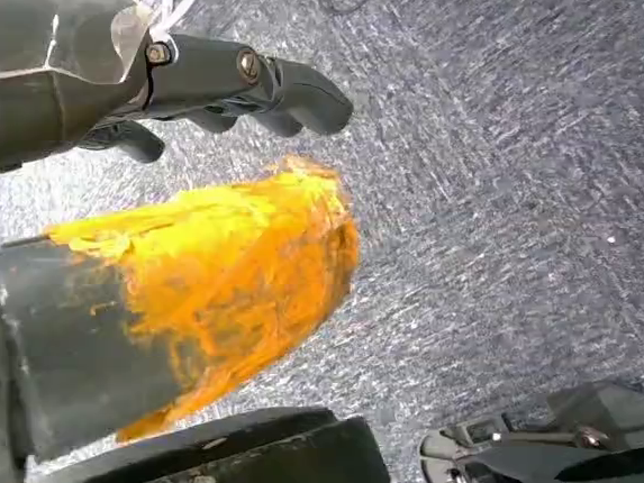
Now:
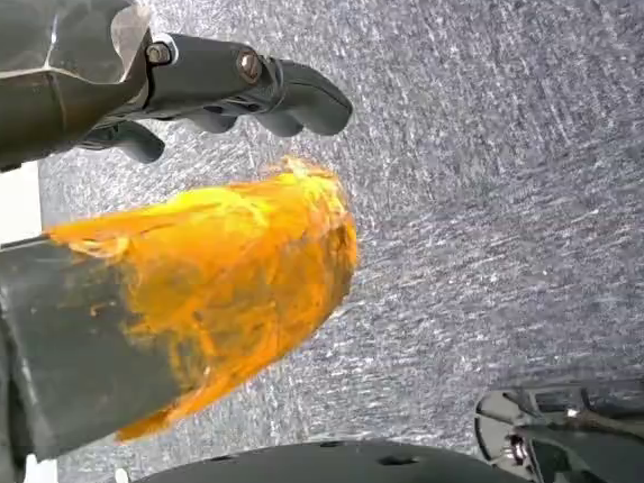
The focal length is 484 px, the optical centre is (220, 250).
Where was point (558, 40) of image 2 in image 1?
[425, 120]
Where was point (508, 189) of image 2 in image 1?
[411, 245]
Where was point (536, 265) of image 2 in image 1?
[446, 308]
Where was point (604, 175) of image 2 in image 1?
[481, 224]
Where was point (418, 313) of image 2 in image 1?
[356, 369]
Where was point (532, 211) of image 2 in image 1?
[433, 262]
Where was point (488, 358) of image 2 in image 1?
[422, 401]
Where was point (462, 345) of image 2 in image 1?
[398, 392]
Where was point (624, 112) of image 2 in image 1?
[485, 172]
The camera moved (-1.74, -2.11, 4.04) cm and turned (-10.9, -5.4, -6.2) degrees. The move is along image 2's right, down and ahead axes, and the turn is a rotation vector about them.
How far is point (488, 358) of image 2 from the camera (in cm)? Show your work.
Same point in image 1: (422, 401)
Lens distortion: small
Without the rotation = (422, 401) rotated by (10.9, 5.4, 6.2) degrees = (454, 332)
Shift in x = 454 - 488 = -34 px
Pixels from centre = 454 - 220 = 234 px
Depth = (focal length * move right - pixels from centre * move ahead) / shift = (484 * (-1.74) - 234 * 4.04) / (-34) = (-842.16 - 945.36) / (-34) = -1787.52 / (-34) = 52.6 cm
